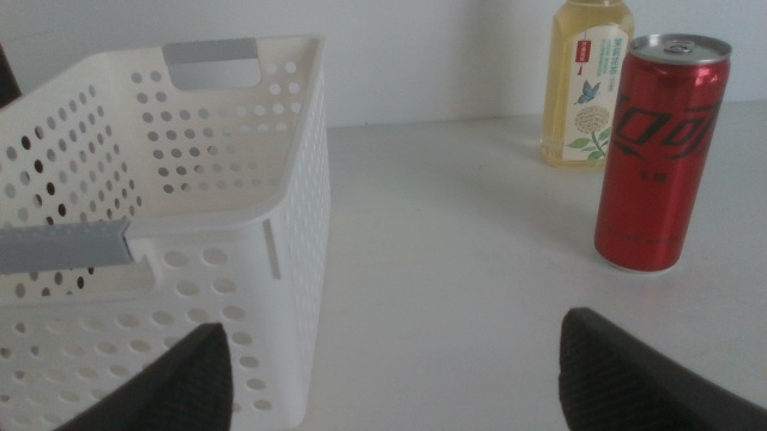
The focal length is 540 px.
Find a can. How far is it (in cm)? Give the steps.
Pixel: (653, 151)
Endpoints: (626, 267), (685, 34)
Span in the image = sqrt((685 - 626)^2 + (267 - 34)^2) = 240 px
True span: about 14.9 cm
Distance from the camera = focal length * true span / span in the image = 540 * 14.9 / 240 = 33.5 cm
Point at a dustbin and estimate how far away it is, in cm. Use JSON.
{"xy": [180, 205], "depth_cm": 48.1}
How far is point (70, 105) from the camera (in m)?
0.375
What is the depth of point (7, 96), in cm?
37.5
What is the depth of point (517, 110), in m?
0.626
